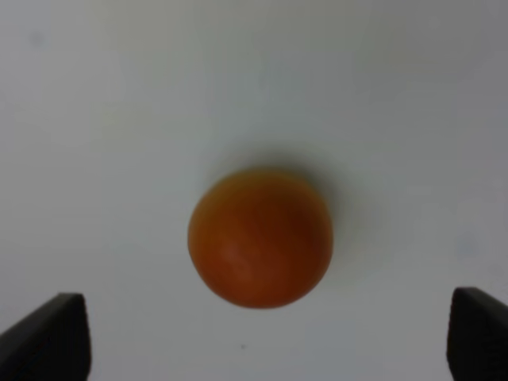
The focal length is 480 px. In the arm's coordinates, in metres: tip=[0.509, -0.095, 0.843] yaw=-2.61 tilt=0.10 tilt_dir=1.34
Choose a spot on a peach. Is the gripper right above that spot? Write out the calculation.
Peach: at (259, 237)
Spot straight below the gripper: (279, 141)
Error right in the picture ≈ -0.006 m
Error up in the picture ≈ -0.018 m
Picture right, in the arm's axes = (cos(yaw), sin(yaw)) = (cos(-2.61), sin(-2.61)) = (-0.862, -0.507)
Picture up, in the arm's axes = (-sin(yaw), cos(yaw)) = (0.507, -0.862)
Move = error right * picture right + error up * picture up = -0.006 * (-0.862, -0.507) + (-0.018) * (0.507, -0.862) = (-0.004, 0.019) m
Target = tip + move = (0.509, -0.095) + (-0.004, 0.019) = (0.505, -0.076) m
Distance to move = sqrt((-0.004)^2 + 0.019^2) = 0.019 m
Lined up (within 0.02 m)? 0.019 < 0.02, so yes
